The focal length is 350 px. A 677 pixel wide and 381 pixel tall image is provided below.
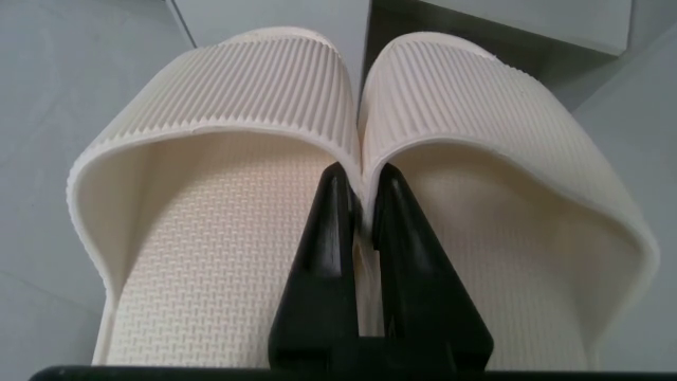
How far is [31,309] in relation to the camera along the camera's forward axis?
663mm

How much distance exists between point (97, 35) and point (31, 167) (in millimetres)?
369

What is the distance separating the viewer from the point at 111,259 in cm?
13.8

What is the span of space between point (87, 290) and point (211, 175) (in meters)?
0.693

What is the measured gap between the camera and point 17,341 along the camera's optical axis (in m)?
0.648

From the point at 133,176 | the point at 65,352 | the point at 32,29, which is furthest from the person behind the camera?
the point at 32,29

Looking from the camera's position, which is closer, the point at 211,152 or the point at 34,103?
the point at 211,152

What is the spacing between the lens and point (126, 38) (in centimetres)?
86.0

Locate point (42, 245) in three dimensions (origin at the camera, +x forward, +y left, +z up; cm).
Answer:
(69.5, 59.4, -11.8)

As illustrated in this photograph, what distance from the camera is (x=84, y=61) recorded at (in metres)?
0.840

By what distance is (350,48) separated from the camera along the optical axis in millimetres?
426

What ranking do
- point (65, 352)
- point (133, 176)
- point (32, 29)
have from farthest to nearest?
1. point (32, 29)
2. point (65, 352)
3. point (133, 176)

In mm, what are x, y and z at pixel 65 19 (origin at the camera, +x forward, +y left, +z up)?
(887, 697, 435)

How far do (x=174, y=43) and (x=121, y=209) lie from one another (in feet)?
2.782

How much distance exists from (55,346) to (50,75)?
0.624 metres

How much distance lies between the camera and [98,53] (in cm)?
84.8

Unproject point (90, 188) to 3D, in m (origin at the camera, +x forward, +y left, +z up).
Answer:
(0.130, 0.093, -0.001)

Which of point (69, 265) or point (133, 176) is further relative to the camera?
point (69, 265)

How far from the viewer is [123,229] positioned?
0.484 feet

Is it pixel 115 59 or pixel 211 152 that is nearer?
pixel 211 152

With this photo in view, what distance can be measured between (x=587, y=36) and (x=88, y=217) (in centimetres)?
49.4

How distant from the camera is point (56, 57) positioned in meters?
0.847
